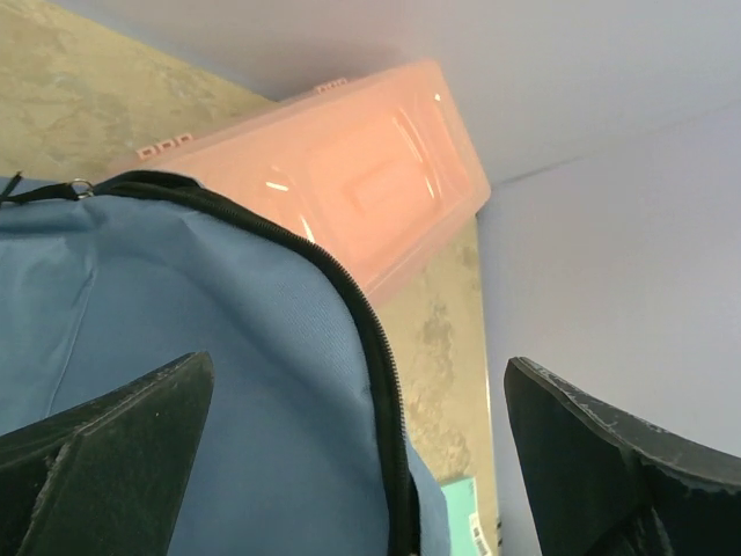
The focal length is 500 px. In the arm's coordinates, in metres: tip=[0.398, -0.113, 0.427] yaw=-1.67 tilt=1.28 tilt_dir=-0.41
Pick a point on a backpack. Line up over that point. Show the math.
Backpack: pixel (64, 283)
Where the gripper would land: (25, 409)
Gap right in the picture ≈ -0.039 m, after correcting for the viewing angle (in raw pixels, the point is right of the landing spot)
Gap up in the picture ≈ 0.054 m
Picture right, in the arm's axes = (cos(yaw), sin(yaw)) = (cos(-1.67), sin(-1.67)) = (-0.099, -0.995)
Picture up, in the arm's axes = (-sin(yaw), cos(yaw)) = (0.995, -0.099)
Move = gap right × picture right + gap up × picture up = -0.039 × (-0.099, -0.995) + 0.054 × (0.995, -0.099) = (0.058, 0.033) m
Target = tip + move = (0.398, -0.113) + (0.058, 0.033) = (0.456, -0.080) m
Distance to move = √(0.058² + 0.033²) = 0.067 m
Lined up before moving (within 0.02 m)? 0.067 ≥ 0.02, so no
